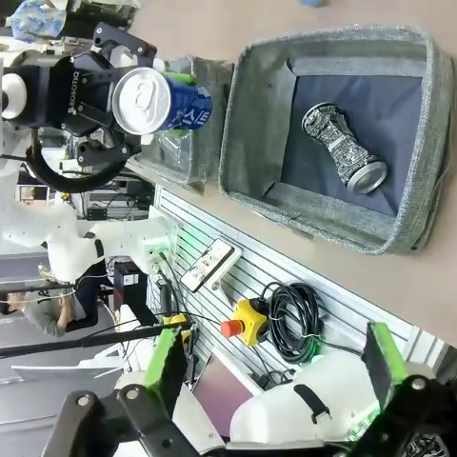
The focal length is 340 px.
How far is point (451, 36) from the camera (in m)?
0.295
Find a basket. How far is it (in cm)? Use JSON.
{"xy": [437, 114], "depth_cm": 26.6}
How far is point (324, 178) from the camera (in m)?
0.444
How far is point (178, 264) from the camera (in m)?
1.077
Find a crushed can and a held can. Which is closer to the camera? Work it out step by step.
Crushed can: at (345, 148), depth ≈ 36.9 cm
Held can: at (154, 100), depth ≈ 24.3 cm
Comparison: 24.3 < 36.9
Answer: held can
